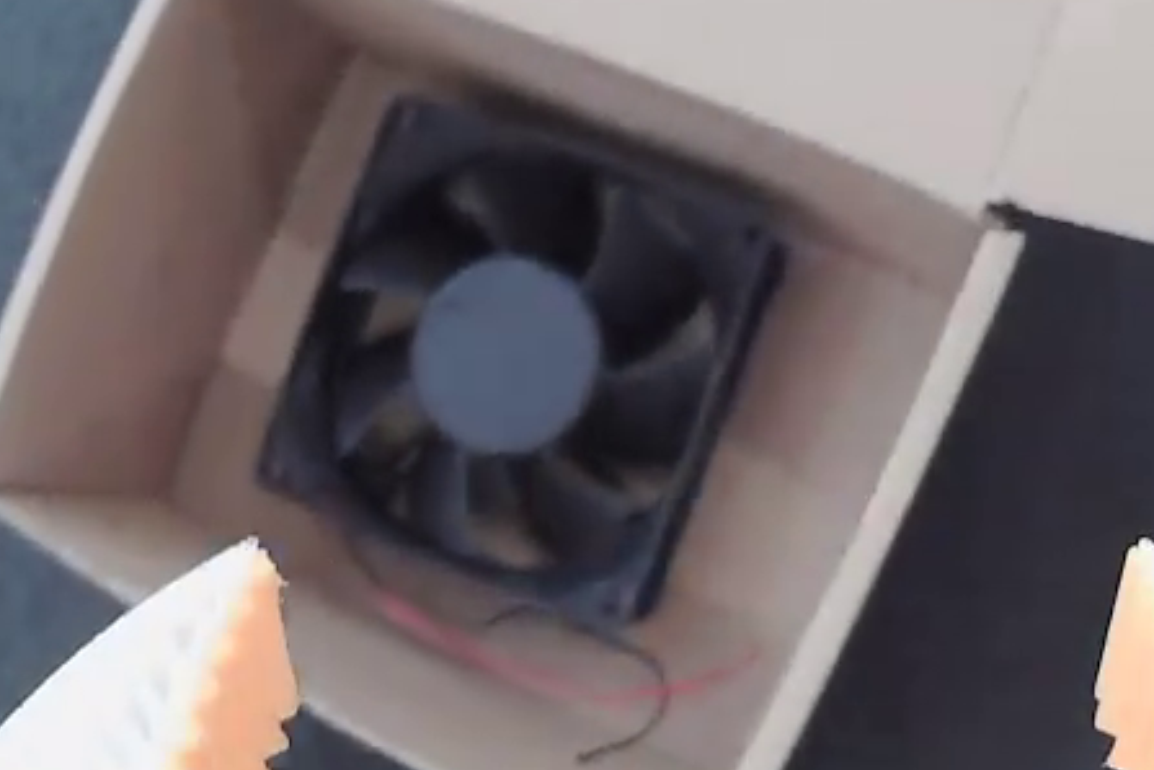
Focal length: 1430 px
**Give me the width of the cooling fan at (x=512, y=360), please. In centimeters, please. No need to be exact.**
about 9 cm

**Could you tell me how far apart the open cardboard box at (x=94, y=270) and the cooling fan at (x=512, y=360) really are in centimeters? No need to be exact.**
about 9 cm

